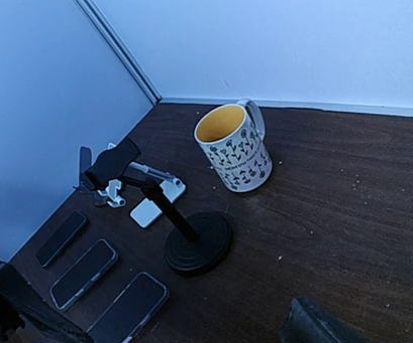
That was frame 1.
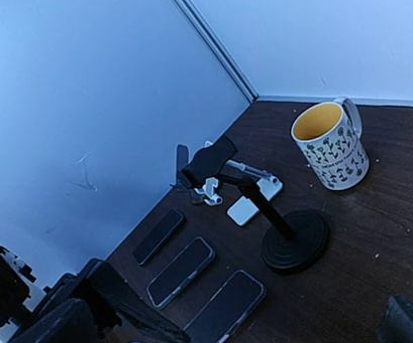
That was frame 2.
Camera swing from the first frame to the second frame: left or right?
left
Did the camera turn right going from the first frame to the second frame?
no
